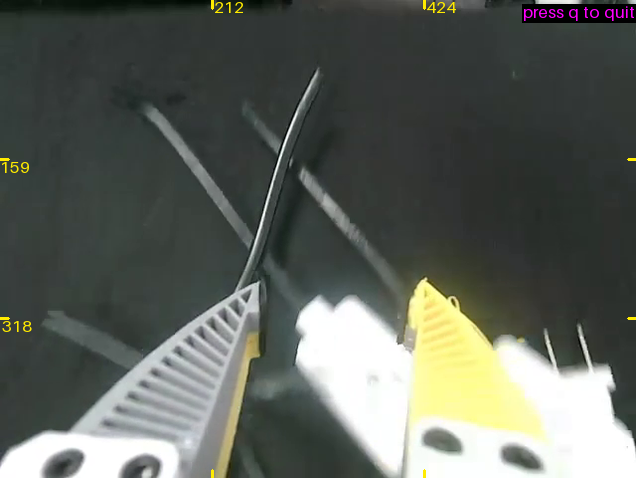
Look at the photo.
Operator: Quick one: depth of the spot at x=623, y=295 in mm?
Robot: 160
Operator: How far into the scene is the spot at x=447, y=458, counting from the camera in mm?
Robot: 70
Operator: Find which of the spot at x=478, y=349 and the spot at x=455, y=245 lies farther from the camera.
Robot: spot at x=455, y=245
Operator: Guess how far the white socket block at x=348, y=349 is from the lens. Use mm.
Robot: 149
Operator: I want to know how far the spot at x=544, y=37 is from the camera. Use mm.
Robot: 194
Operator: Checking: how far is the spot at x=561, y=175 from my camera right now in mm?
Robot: 174
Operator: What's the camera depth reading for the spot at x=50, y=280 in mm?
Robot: 159
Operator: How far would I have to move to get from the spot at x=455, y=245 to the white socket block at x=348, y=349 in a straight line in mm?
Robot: 55
